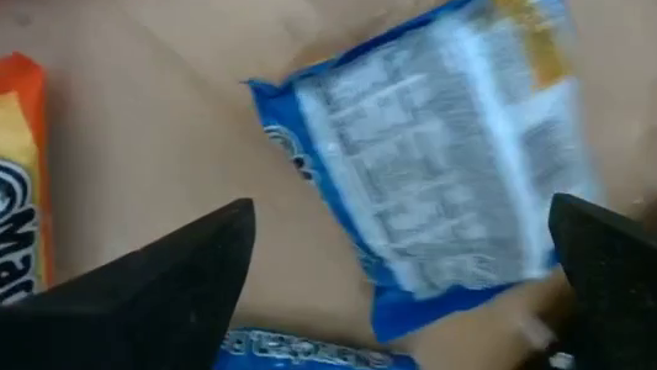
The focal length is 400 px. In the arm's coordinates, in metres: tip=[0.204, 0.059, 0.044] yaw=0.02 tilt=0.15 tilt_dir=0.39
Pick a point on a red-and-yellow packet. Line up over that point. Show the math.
Red-and-yellow packet: at (12, 237)
Spot straight below the gripper: (380, 163)
Offset right in the image ~ -0.108 m
Offset up in the image ~ -0.006 m
Image right, in the arm's axes = (cos(yaw), sin(yaw)) = (cos(0.02), sin(0.02)) = (1.000, 0.020)
Image up, in the arm's axes = (-sin(yaw), cos(yaw)) = (-0.020, 1.000)
Move = offset right * image right + offset up * image up = -0.108 * (1.000, 0.020) + (-0.006) * (-0.020, 1.000) = (-0.108, -0.008) m
Target = tip + move = (0.204, 0.059) + (-0.108, -0.008) = (0.096, 0.051) m
Length of the move = sqrt((-0.108)**2 + (-0.008)**2) = 0.108 m
Lined up already (within 0.02 m)? 0.108 >= 0.02, so no
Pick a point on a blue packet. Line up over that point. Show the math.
Blue packet: at (257, 350)
Spot straight below the gripper: (380, 163)
Offset right in the image ~ -0.049 m
Offset up in the image ~ -0.067 m
Image right, in the arm's axes = (cos(yaw), sin(yaw)) = (cos(0.02), sin(0.02)) = (1.000, 0.020)
Image up, in the arm's axes = (-sin(yaw), cos(yaw)) = (-0.020, 1.000)
Move = offset right * image right + offset up * image up = -0.049 * (1.000, 0.020) + (-0.067) * (-0.020, 1.000) = (-0.048, -0.068) m
Target = tip + move = (0.204, 0.059) + (-0.048, -0.068) = (0.156, -0.009) m
Length of the move = sqrt((-0.048)**2 + (-0.068)**2) = 0.083 m
Lined up already (within 0.02 m)? 0.083 >= 0.02, so no
